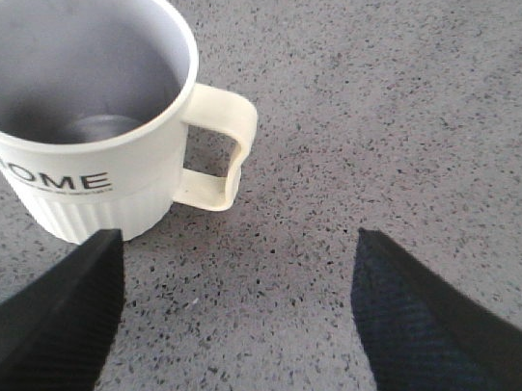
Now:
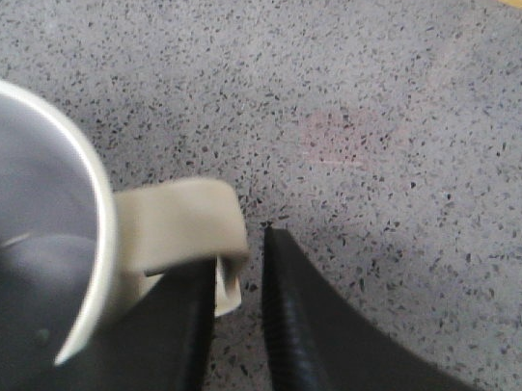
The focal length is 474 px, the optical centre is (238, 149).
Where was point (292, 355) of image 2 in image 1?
on the gripper
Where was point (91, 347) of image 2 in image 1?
on the gripper
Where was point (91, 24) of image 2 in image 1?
out of view
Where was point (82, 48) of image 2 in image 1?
out of view
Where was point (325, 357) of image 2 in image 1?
on the gripper
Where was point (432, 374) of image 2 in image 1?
on the gripper
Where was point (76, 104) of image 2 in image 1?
out of view
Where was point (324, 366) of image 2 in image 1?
on the gripper
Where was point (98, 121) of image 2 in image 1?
out of view
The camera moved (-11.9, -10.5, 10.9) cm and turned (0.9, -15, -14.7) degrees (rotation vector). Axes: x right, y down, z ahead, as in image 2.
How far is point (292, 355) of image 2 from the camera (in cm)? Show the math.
Match in image 1: it moves with the camera, so can't triangulate
Depth by eye ~ 7.2 cm
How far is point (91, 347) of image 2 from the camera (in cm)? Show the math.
Match in image 1: it moves with the camera, so can't triangulate
Depth by eye ~ 6.6 cm
